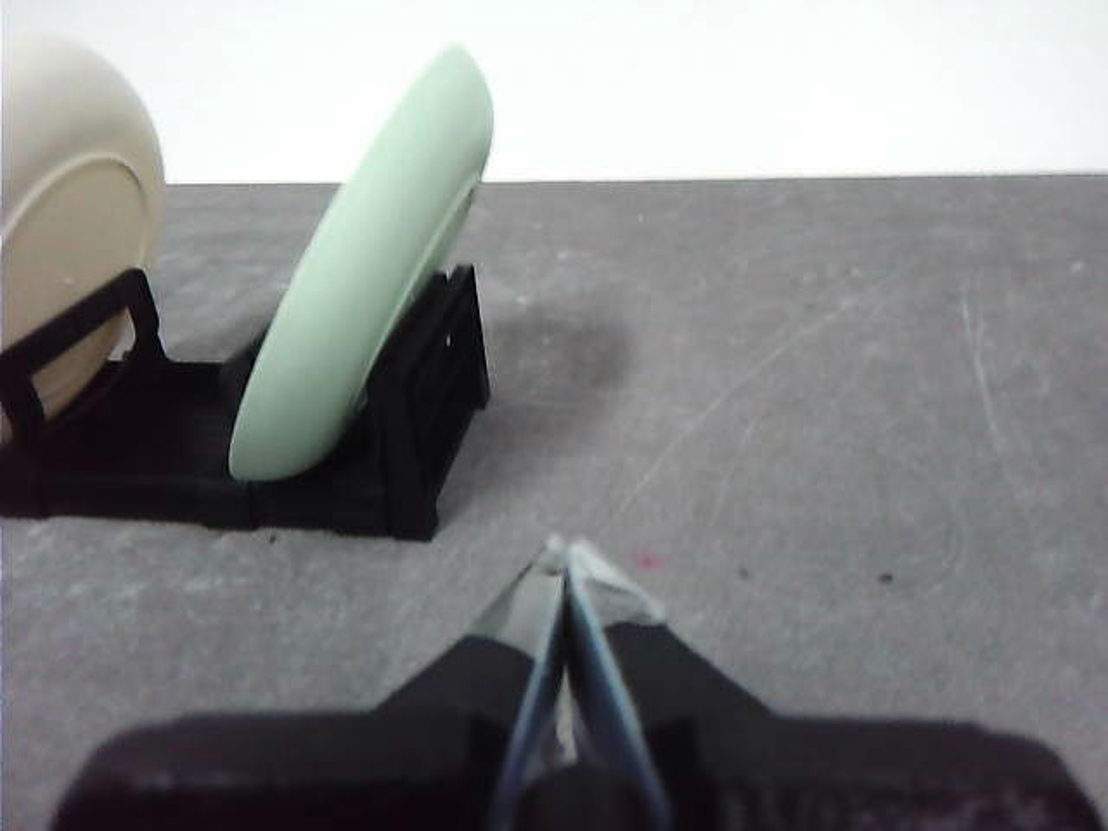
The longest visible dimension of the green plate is 18 cm.
